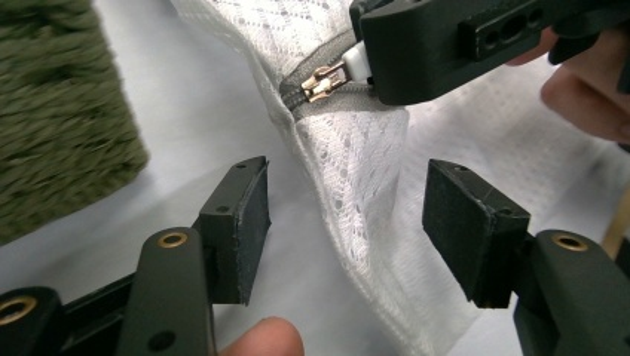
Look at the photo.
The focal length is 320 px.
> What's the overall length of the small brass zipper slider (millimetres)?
13 millimetres
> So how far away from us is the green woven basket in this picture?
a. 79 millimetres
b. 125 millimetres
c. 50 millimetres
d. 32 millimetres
a.
